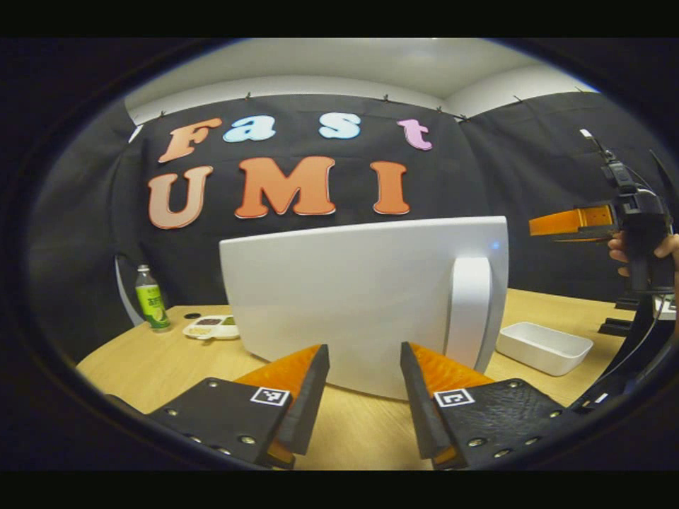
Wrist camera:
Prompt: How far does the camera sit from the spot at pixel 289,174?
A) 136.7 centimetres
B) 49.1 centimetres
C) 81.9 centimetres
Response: C

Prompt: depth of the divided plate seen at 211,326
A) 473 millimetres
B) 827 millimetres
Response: A

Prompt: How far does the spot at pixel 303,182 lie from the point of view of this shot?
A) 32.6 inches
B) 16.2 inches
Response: A

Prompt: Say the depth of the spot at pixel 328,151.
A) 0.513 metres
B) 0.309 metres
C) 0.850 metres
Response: C

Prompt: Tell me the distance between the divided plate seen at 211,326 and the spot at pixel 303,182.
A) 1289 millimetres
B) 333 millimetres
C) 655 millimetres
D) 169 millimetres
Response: C

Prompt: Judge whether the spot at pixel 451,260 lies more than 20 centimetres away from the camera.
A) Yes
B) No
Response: B

